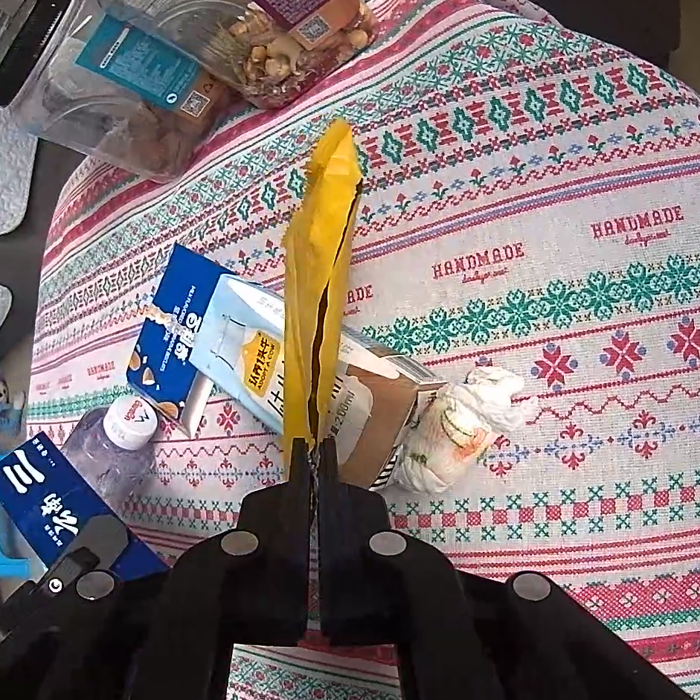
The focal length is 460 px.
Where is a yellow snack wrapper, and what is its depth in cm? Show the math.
Position in the image: (318, 239)
Edge pixels: (284, 277), (346, 286)
Size in the image = √((346 − 284)² + (286 − 277)²) = 63 px
Physical size ≈ 1.9 cm
Depth = focal length × physical size ÷ size in the image = 460 × 1.9 ÷ 63 = 13.9 cm
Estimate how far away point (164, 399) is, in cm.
25.7
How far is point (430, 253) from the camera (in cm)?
19.4
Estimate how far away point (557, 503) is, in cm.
15.2
